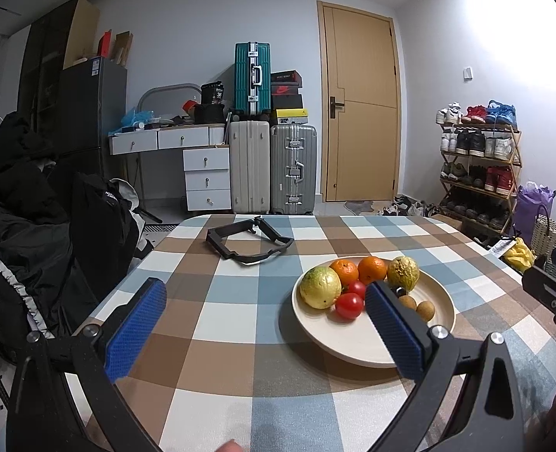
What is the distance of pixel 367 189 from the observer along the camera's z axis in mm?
2412

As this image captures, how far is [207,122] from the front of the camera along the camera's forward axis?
1582mm

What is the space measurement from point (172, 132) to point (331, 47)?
172.7cm

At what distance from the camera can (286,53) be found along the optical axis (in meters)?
1.809

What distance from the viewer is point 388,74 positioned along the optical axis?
1.983 meters

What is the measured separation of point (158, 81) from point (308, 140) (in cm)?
151.3

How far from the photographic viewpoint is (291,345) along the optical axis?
21.6 cm

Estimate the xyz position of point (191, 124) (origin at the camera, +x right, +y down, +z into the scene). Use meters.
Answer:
(-0.657, -0.772, 1.630)

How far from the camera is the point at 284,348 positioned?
213 mm

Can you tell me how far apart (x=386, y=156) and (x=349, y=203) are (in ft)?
2.250

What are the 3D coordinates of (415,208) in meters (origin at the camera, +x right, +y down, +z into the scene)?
(1.198, -0.136, 1.824)

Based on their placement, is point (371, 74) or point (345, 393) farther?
point (371, 74)

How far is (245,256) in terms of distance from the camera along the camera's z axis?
36.4cm

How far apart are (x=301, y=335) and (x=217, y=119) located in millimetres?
1699

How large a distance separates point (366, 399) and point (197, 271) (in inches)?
11.14

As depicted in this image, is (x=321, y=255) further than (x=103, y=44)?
No

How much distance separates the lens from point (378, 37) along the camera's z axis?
181.7 cm

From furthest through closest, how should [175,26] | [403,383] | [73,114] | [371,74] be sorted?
[371,74] → [175,26] → [73,114] → [403,383]

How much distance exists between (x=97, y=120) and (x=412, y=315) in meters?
2.065

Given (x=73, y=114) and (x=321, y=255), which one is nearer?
(x=321, y=255)

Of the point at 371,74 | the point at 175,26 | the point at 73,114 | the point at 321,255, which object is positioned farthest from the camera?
the point at 371,74

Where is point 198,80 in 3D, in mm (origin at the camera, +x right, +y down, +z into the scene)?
(-709, -1310, 1791)

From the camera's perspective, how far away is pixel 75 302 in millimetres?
365
